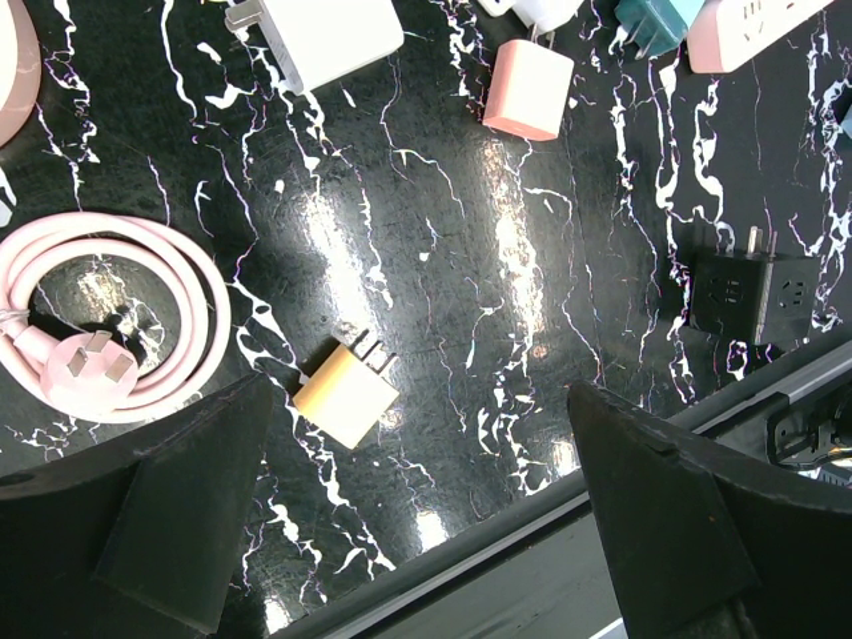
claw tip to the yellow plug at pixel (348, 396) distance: 5.5 in
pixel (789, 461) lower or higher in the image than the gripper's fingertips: lower
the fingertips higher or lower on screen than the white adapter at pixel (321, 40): lower
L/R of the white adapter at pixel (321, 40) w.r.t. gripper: left
